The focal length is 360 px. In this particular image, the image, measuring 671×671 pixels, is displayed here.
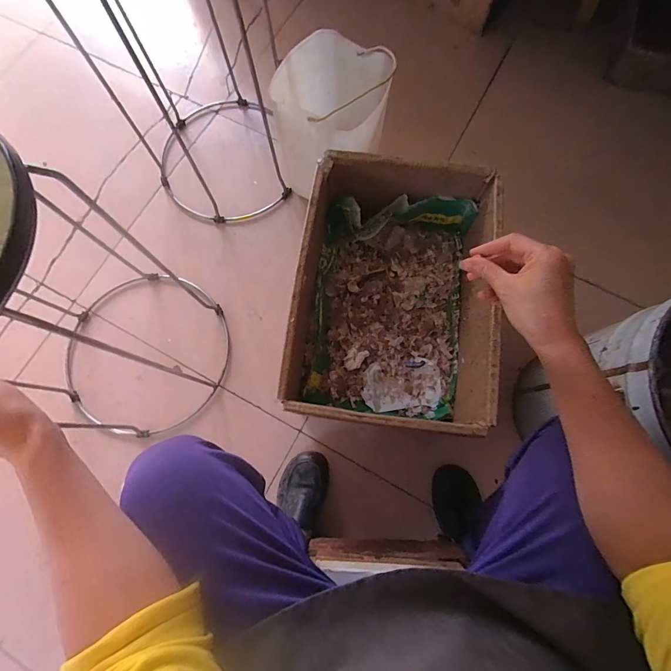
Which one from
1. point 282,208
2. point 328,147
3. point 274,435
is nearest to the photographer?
point 328,147

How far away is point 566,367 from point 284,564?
0.334 metres

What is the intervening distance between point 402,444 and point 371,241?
0.475m

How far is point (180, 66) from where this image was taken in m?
1.059

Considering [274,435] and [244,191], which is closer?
[274,435]

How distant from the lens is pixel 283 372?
1.867ft

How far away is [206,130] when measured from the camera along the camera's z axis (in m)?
0.985

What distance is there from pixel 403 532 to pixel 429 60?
1411 millimetres

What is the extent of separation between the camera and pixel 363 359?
2.505 ft

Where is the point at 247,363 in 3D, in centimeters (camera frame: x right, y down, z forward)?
(-19.9, 6.4, 81.9)

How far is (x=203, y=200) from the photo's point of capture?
920 mm

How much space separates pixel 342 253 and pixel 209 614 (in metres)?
0.698

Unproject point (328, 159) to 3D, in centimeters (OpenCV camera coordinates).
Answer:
(-1.3, -32.8, 67.6)

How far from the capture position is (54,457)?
300 mm

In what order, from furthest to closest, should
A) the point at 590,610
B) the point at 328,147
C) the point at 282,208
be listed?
the point at 282,208 > the point at 328,147 > the point at 590,610

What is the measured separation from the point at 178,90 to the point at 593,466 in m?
1.273

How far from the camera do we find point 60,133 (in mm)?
986

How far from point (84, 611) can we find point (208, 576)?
0.305 ft

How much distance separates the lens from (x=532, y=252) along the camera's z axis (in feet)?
1.085

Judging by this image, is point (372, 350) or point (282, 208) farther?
point (282, 208)

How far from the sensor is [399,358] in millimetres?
775

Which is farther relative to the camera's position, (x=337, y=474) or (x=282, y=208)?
(x=282, y=208)

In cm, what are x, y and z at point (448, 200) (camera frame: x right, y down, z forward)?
(23.9, -28.5, 76.6)
